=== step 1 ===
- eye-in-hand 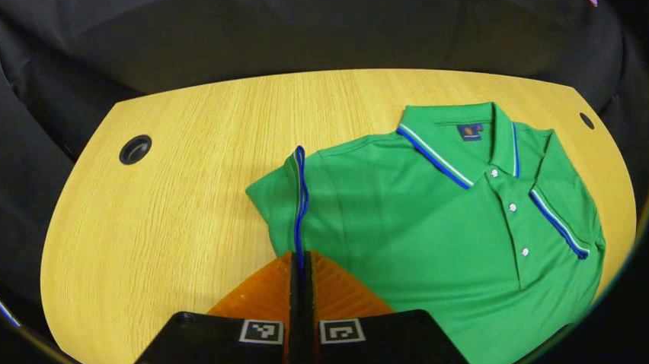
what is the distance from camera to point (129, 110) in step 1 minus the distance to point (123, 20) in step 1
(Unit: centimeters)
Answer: ~12.9cm.
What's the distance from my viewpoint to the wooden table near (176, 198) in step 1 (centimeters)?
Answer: ~21.2cm.
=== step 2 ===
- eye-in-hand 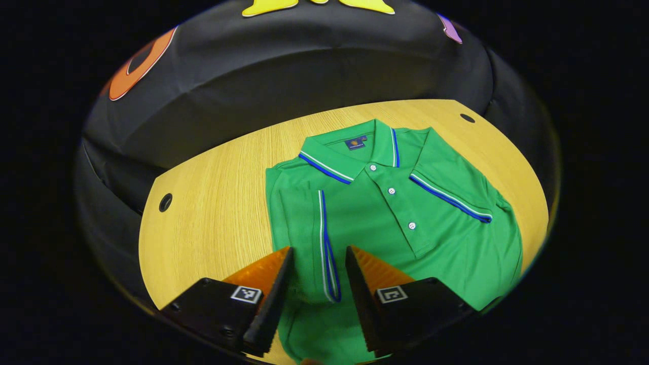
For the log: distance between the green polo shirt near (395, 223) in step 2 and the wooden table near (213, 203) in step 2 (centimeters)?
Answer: ~26.5cm.
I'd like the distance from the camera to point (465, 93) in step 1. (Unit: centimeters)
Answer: ~30.1cm.
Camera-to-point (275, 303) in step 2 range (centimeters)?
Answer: ~6.7cm.
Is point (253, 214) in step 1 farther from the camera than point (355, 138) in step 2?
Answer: No.
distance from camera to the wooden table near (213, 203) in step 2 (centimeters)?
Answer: ~22.0cm.
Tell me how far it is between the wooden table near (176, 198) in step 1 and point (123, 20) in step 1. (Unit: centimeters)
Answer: ~30.3cm.
